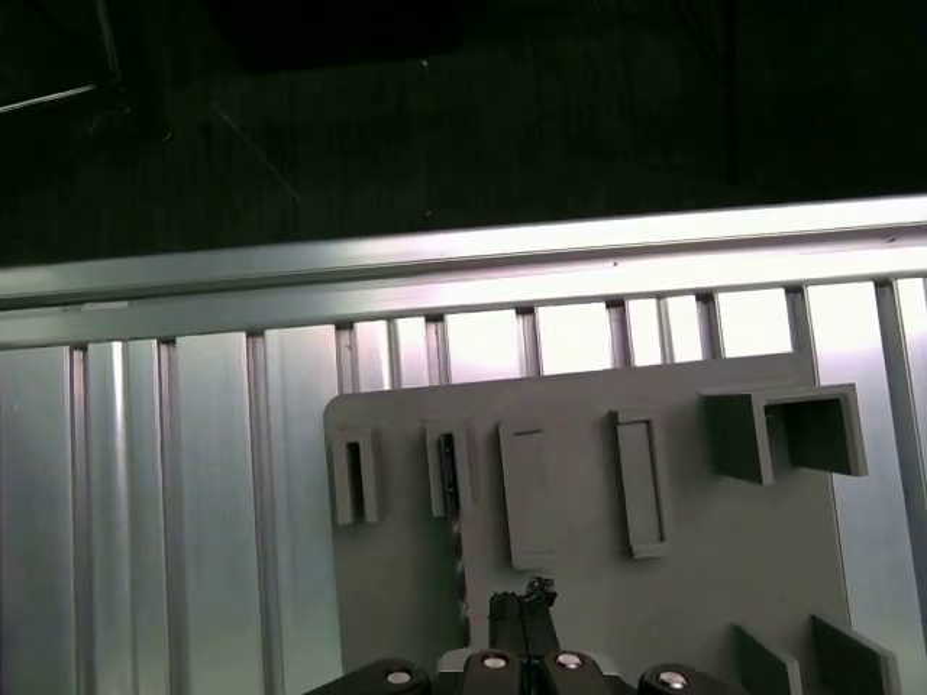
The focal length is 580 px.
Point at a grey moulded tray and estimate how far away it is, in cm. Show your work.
Location: (664, 491)
Endpoints: (335, 560), (834, 524)
Size in pixels = √((834 − 335)² + (560 − 524)²) = 500 px
True size ≈ 21.0 cm
Depth = focal length × true size ÷ size in pixels = 580 × 21.0 ÷ 500 = 24.4 cm
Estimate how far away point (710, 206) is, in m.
1.058
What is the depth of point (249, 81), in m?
1.083
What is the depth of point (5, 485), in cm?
24.0
